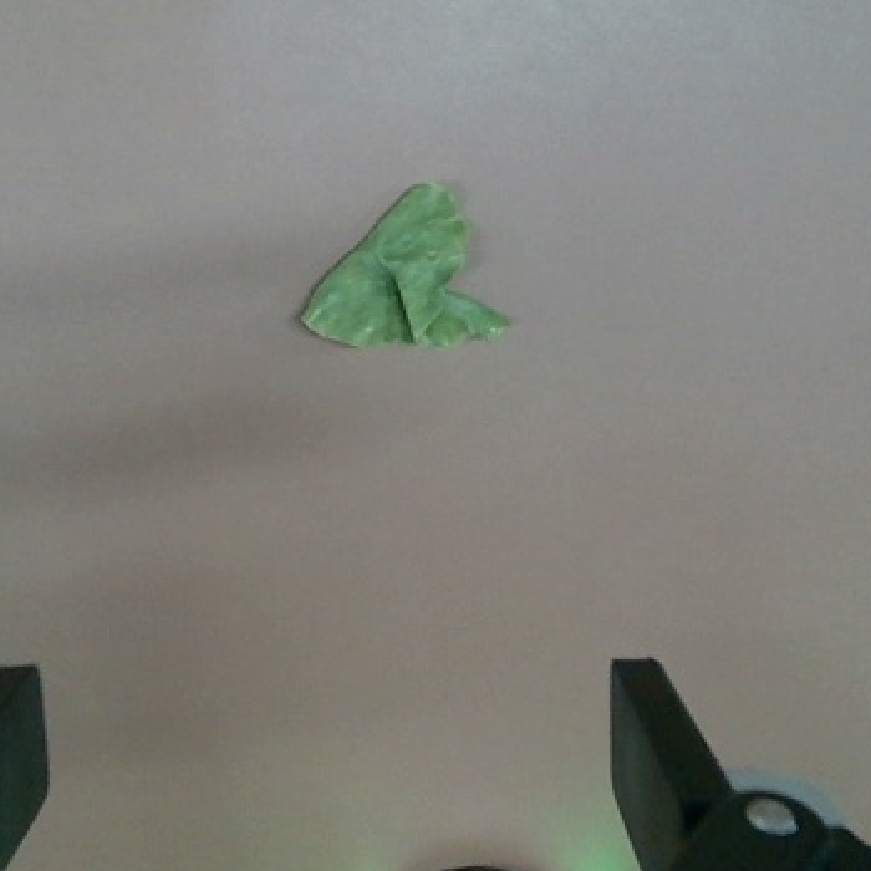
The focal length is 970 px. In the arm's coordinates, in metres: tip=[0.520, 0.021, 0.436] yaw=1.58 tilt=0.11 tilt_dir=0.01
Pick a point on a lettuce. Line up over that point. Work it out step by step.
Lettuce: at (406, 284)
Spot straight below the gripper: (369, 264)
Error right in the picture ≈ 0.023 m
Error up in the picture ≈ -0.012 m
Picture right, in the arm's axes = (cos(yaw), sin(yaw)) = (cos(1.58), sin(1.58)) = (-0.009, 1.000)
Picture up, in the arm's axes = (-sin(yaw), cos(yaw)) = (-1.000, -0.009)
Move = error right × picture right + error up × picture up = 0.023 × (-0.009, 1.000) + (-0.012) × (-1.000, -0.009) = (0.012, 0.023) m
New position = tip + move = (0.520, 0.021) + (0.012, 0.023) = (0.532, 0.044) m
Distance to move = √(0.012² + 0.023²) = 0.026 m
Lined up before moving (within 0.02 m)? 0.026 ≥ 0.02, so no
